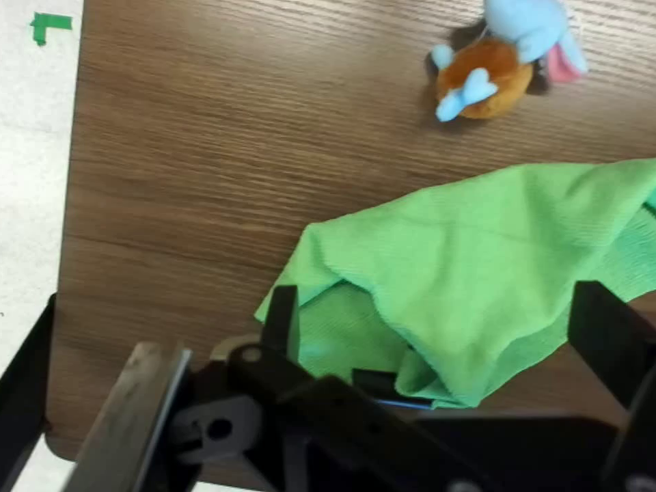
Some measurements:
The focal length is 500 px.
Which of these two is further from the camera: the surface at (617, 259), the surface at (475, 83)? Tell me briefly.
the surface at (617, 259)

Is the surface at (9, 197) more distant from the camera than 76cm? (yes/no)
yes

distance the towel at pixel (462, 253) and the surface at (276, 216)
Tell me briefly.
My estimate is 11.1cm.

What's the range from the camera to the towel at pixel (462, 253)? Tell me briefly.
I'd say 28.4cm.

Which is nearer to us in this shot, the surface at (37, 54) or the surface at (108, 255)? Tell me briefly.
The nearer one is the surface at (108, 255).

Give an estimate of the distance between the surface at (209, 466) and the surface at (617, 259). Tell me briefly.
Close to 28.7cm.

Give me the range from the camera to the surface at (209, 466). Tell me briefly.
About 33.5cm.

